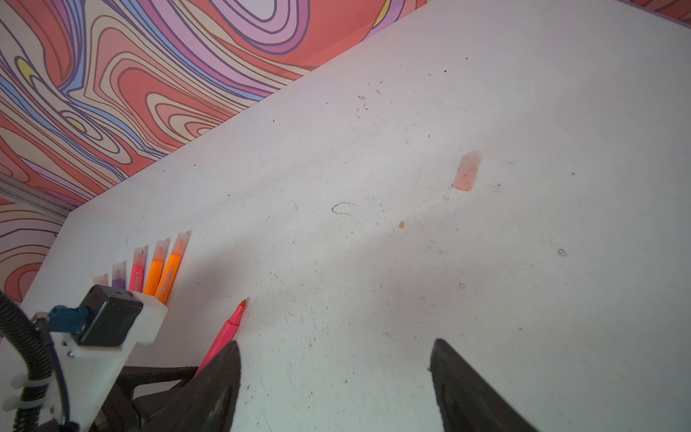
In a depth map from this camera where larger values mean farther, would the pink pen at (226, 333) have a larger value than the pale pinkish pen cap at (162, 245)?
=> No
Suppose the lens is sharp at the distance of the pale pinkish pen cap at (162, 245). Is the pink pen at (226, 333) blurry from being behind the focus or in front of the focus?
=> In front of the focus
